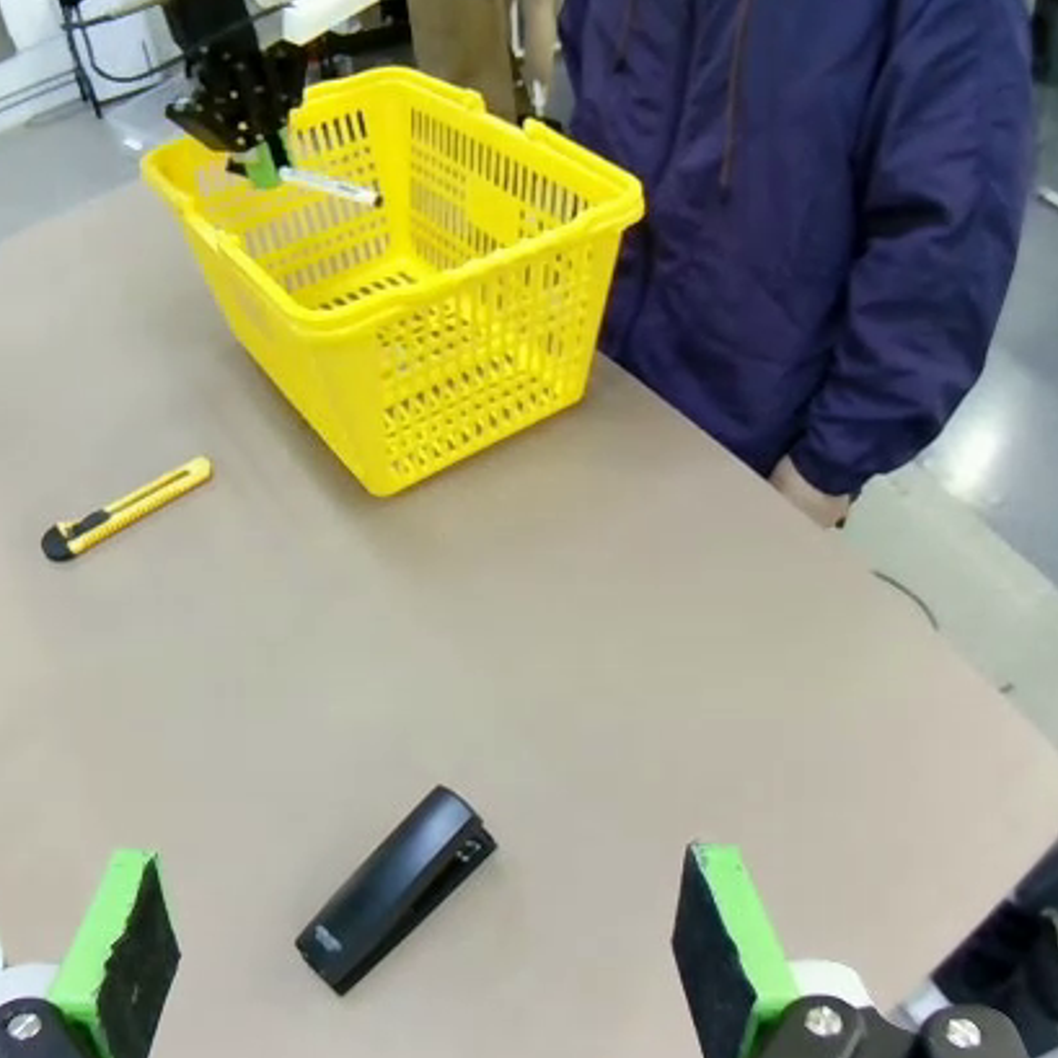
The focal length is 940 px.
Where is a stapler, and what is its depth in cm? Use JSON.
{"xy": [399, 888], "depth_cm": 44.5}
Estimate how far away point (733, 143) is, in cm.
65.0
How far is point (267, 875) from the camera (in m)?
0.503
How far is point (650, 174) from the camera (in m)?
0.750
